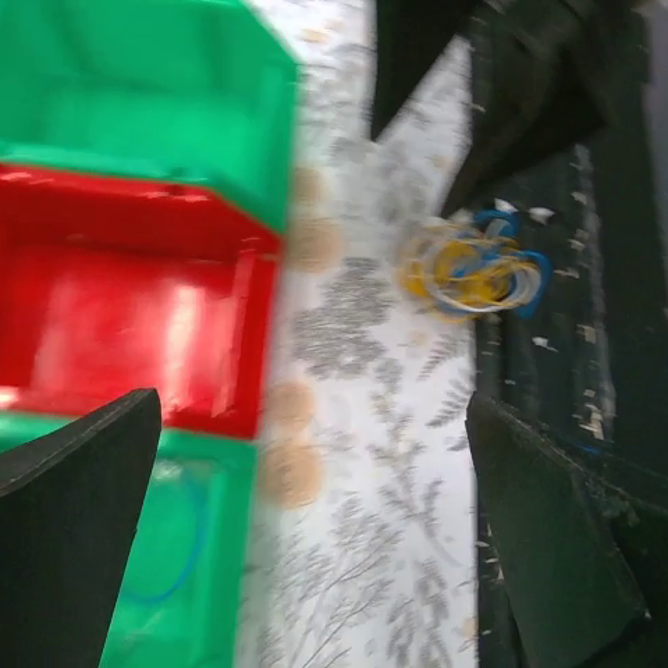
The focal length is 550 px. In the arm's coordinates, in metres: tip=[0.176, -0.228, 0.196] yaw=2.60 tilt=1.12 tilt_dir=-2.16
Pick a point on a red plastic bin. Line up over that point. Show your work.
Red plastic bin: pixel (56, 291)
Going straight down, the gripper lands at: (284, 441)
Offset right in the picture: about -0.142 m
Offset up in the picture: about 0.088 m
Picture right, in the arm's axes = (cos(yaw), sin(yaw)) = (cos(2.60), sin(2.60)) = (-0.857, 0.516)
Picture up, in the arm's axes = (-sin(yaw), cos(yaw)) = (-0.516, -0.857)
Move = offset right * picture right + offset up * picture up = -0.142 * (-0.857, 0.516) + 0.088 * (-0.516, -0.857) = (0.076, -0.149) m
Target = tip + move = (0.176, -0.228) + (0.076, -0.149) = (0.252, -0.377) m
Length of the move = sqrt(0.076^2 + (-0.149)^2) = 0.167 m
Lined up to begin with (within 0.02 m)? 0.167 >= 0.02, so no
